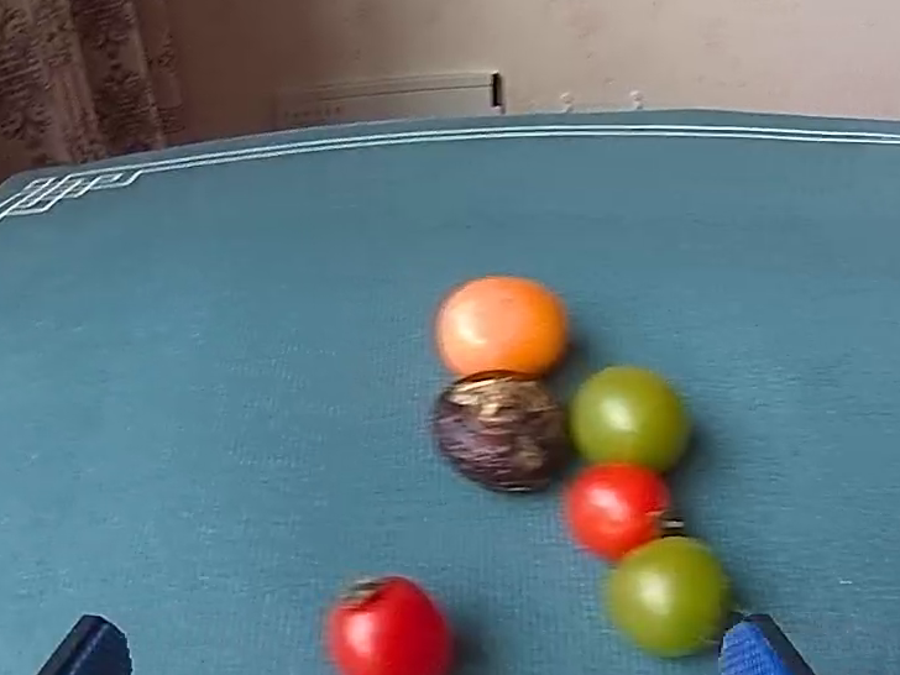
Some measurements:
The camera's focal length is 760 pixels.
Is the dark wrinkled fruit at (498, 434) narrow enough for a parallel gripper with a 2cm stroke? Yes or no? no
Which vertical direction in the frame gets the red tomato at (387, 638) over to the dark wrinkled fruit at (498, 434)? up
